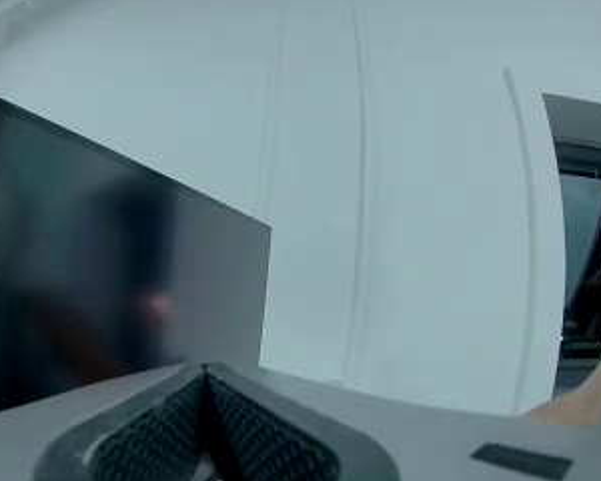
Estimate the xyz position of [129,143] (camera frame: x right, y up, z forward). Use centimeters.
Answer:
(-73.1, 43.0, 113.1)

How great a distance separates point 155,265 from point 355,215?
2.625 ft

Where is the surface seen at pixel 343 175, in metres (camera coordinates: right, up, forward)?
(0.143, 0.207, 0.991)

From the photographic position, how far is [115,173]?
7.30 inches

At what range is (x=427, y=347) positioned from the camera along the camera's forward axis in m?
0.888

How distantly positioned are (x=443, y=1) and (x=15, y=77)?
270.7cm

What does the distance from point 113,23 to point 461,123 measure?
184.2cm

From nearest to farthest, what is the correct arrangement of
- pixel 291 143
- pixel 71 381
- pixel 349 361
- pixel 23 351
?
pixel 23 351 → pixel 71 381 → pixel 349 361 → pixel 291 143

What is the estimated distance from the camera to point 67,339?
152mm

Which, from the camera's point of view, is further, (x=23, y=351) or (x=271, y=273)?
(x=271, y=273)

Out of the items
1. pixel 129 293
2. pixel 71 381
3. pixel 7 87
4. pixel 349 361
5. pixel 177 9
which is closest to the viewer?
pixel 71 381

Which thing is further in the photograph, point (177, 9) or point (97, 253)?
point (177, 9)

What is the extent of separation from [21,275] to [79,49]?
79.69 inches

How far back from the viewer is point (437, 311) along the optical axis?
898 mm

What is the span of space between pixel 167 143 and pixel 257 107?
39.7 cm

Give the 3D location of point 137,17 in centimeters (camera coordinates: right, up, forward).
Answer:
(-82.7, 125.5, 124.6)

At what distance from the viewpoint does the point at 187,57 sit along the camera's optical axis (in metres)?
1.147

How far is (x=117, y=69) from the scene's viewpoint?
1.207 meters

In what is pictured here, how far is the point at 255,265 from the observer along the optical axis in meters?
0.415

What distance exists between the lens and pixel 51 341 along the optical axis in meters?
0.140

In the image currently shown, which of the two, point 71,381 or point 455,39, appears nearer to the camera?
point 71,381

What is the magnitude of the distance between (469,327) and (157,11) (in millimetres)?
1937

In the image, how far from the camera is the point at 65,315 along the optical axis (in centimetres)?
15.1
